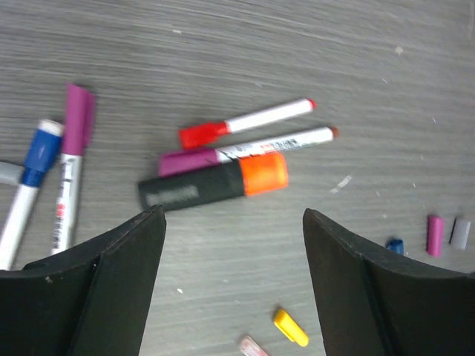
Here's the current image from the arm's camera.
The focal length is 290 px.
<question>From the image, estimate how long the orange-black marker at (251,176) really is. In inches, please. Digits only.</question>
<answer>4.1</answer>
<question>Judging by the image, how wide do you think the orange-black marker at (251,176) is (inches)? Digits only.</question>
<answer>1.0</answer>
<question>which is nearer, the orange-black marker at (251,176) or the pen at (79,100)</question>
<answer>pen</answer>
